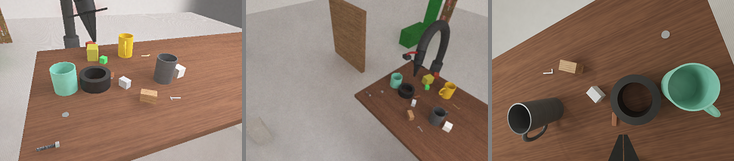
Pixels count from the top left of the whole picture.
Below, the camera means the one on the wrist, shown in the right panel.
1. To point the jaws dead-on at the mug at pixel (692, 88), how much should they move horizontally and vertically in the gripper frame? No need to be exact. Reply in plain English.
I'd say 159mm to the right and 34mm up.
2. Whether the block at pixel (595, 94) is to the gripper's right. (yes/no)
no
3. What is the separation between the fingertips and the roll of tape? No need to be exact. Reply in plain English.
Something like 119mm.
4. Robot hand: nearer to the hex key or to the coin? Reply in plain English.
The coin is closer.
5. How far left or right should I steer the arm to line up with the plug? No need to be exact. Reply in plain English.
Close to 22mm to the left.
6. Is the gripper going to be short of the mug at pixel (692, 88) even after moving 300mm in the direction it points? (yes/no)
no
